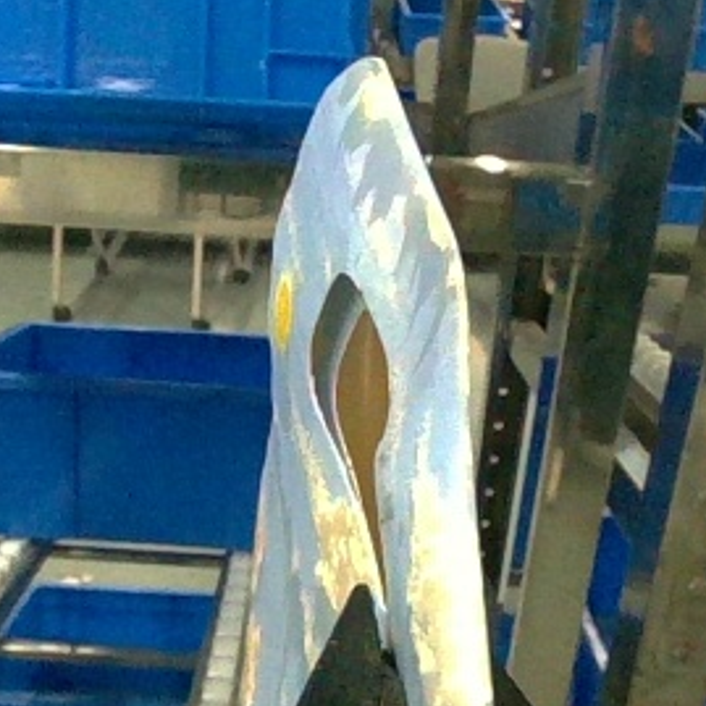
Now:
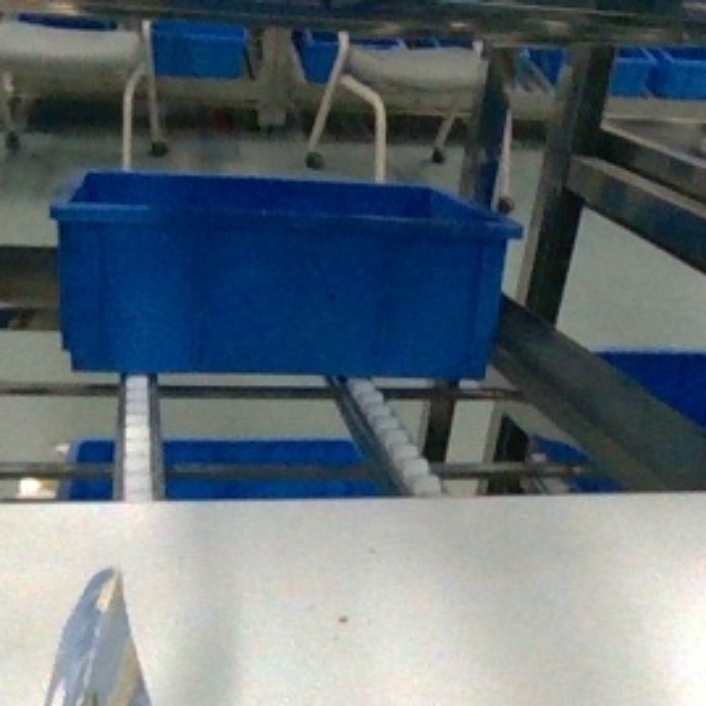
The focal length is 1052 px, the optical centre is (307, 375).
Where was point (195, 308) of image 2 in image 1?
[72, 474]
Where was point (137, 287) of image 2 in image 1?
[14, 452]
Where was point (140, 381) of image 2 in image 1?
[13, 547]
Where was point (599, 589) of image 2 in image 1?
out of view
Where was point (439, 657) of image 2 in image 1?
out of view
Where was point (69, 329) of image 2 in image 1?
out of view
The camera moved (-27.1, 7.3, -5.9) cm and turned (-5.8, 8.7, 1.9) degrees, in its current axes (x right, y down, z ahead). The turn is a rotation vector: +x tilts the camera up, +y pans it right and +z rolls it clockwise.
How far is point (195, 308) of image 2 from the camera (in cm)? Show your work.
In image 1: (72, 474)
Lens distortion: small
With the camera's turn undone = (72, 474) rotated by (5.8, -8.7, -1.9) degrees = (-100, 380)
Disparity in x = -100 - 195 = -295 px
Pixels from centre = -100 - 307 = -407 px
Depth = (focal length · move right - pixels from centre · move ahead) / disparity = (1052 · (-27.1) - (-407) · (-5.9)) / (-295) = (-28509.2 - 2401.3) / (-295) = -30910.5 / (-295) = 104.8 cm
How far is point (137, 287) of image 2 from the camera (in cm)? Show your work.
In image 1: (14, 452)
Lens distortion: small
With the camera's turn undone = (14, 452) rotated by (5.8, -8.7, -1.9) degrees = (-165, 359)
Disparity in x = -165 - 137 = -302 px
Pixels from centre = -165 - 307 = -472 px
Depth = (focal length · move right - pixels from centre · move ahead) / disparity = (1052 · (-27.1) - (-472) · (-5.9)) / (-302) = (-28509.2 - 2784.8) / (-302) = -31294 / (-302) = 103.6 cm
